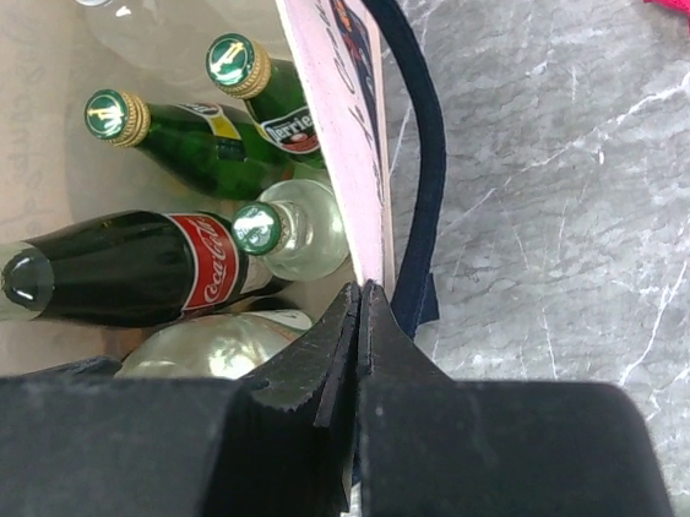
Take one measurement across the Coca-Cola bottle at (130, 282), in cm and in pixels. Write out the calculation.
Physical size: about 5.7 cm
Edges: (130, 211), (130, 326)
Size in the image = 326 - 211 = 115 px
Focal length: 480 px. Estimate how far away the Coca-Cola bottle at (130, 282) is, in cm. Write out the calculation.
Depth = focal length * physical size / size in the image = 480 * 5.7 / 115 = 23.8 cm
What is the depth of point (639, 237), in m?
0.36
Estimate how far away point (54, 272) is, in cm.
18.5
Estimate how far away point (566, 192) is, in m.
0.37
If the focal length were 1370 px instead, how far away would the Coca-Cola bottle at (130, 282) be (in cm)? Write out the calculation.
Depth = focal length * physical size / size in the image = 1370 * 5.7 / 115 = 67.9 cm
